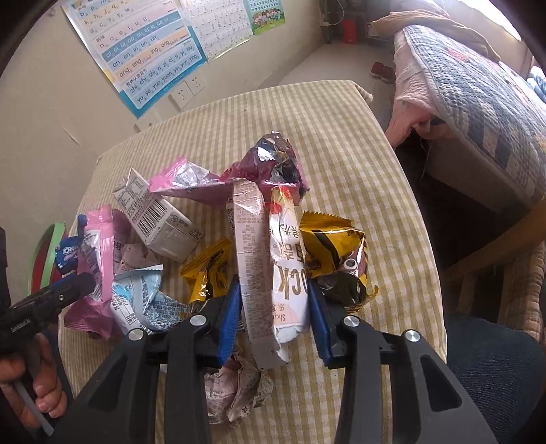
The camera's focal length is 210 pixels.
How far is the long pink-and-white wrapper located at (266,273) from where the picture was taken in centimetres?

10.5

How far is point (179,168) from where the picture was taken in centimetres?

19.0

How far is the yellow wrapper located at (334,246) from where the picture was taken in centimetres?

10.9

How far is the light blue wrapper located at (143,301) from where the picture was taken in centimetres?

13.2

How far is the wadded paper scrap located at (235,386) from where the picture was taken in centimetres?

9.4

How far is point (214,321) from where the picture was taken in centimetres?

7.8

